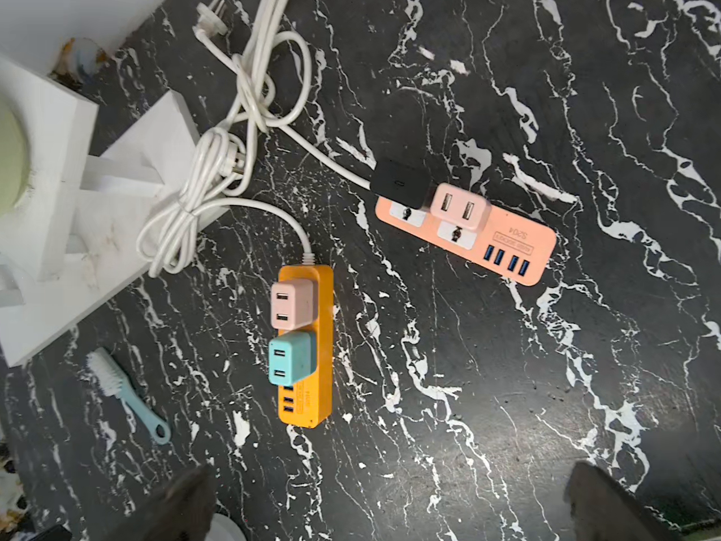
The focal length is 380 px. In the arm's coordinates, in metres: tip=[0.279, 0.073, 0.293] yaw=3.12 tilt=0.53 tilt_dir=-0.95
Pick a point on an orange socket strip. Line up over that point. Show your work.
Orange socket strip: pixel (307, 398)
Spot straight below the gripper: (492, 314)
Offset right in the image ≈ -0.183 m
Offset up in the image ≈ -0.089 m
Image right, in the arm's axes = (cos(yaw), sin(yaw)) = (cos(3.12), sin(3.12)) = (-1.000, 0.022)
Image up, in the arm's axes = (-sin(yaw), cos(yaw)) = (-0.022, -1.000)
Move = offset right × image right + offset up × image up = -0.183 × (-1.000, 0.022) + (-0.089) × (-0.022, -1.000) = (0.185, 0.085) m
Target = tip + move = (0.279, 0.073) + (0.185, 0.085) = (0.464, 0.158) m
Distance to move = √(0.185² + 0.085²) = 0.204 m
Lined up before moving (within 0.02 m)? 0.204 ≥ 0.02, so no
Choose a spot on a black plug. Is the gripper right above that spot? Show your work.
Black plug: pixel (401, 183)
Spot straight below the gripper: (492, 314)
Offset right in the image ≈ -0.064 m
Offset up in the image ≈ 0.104 m
Image right, in the arm's axes = (cos(yaw), sin(yaw)) = (cos(3.12), sin(3.12)) = (-1.000, 0.022)
Image up, in the arm's axes = (-sin(yaw), cos(yaw)) = (-0.022, -1.000)
Move = offset right × image right + offset up × image up = -0.064 × (-1.000, 0.022) + 0.104 × (-0.022, -1.000) = (0.062, -0.105) m
Target = tip + move = (0.279, 0.073) + (0.062, -0.105) = (0.341, -0.032) m
Distance to move = √(0.062² + (-0.105)²) = 0.122 m
Lined up (within 0.02 m)? 0.122 ≥ 0.02, so no
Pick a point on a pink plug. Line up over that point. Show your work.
Pink plug: pixel (292, 294)
Spot straight below the gripper: (492, 314)
Offset right in the image ≈ -0.168 m
Offset up in the image ≈ 0.017 m
Image right, in the arm's axes = (cos(yaw), sin(yaw)) = (cos(3.12), sin(3.12)) = (-1.000, 0.022)
Image up, in the arm's axes = (-sin(yaw), cos(yaw)) = (-0.022, -1.000)
Move = offset right × image right + offset up × image up = -0.168 × (-1.000, 0.022) + 0.017 × (-0.022, -1.000) = (0.168, -0.021) m
Target = tip + move = (0.279, 0.073) + (0.168, -0.021) = (0.447, 0.052) m
Distance to move = √(0.168² + (-0.021)²) = 0.169 m
Lined up before moving (within 0.02 m)? 0.169 ≥ 0.02, so no
